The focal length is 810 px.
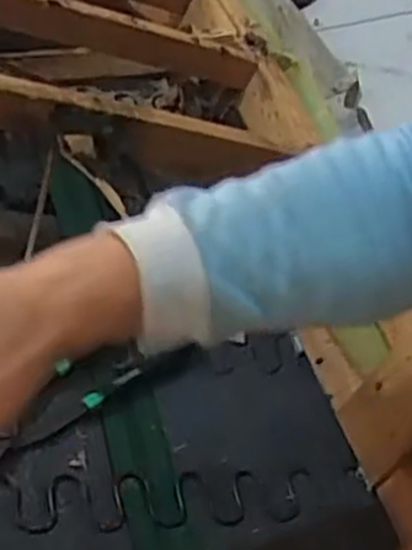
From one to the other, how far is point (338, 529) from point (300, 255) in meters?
0.298

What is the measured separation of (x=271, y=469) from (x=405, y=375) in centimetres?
13.0

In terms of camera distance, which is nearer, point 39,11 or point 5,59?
point 39,11

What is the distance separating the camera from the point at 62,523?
21.57 inches

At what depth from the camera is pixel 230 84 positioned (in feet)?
2.795

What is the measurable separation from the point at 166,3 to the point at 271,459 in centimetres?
58.1

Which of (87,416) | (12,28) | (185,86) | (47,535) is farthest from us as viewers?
(185,86)

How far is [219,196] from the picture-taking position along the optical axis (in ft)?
1.351

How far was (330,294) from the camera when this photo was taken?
0.406 m

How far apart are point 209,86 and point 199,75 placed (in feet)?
0.085

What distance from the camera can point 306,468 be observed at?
65.2 centimetres

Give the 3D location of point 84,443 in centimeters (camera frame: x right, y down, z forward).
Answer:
(-8.8, 12.2, 59.2)

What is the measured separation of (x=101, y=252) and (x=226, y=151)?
0.356 metres

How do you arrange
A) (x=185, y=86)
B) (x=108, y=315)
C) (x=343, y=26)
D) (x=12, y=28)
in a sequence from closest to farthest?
(x=108, y=315) → (x=12, y=28) → (x=185, y=86) → (x=343, y=26)

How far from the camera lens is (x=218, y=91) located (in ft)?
2.886

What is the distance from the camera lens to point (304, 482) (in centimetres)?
64.1

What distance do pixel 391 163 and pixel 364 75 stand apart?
2.235 feet

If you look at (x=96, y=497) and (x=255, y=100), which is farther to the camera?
(x=255, y=100)

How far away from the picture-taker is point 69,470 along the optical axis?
22.68 inches

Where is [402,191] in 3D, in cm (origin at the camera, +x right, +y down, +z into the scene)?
(10.0, -4.3, 40.7)

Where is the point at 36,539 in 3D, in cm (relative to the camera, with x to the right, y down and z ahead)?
(-10.9, 17.0, 52.7)

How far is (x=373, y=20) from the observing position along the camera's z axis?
1.140 meters

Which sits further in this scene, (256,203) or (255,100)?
(255,100)
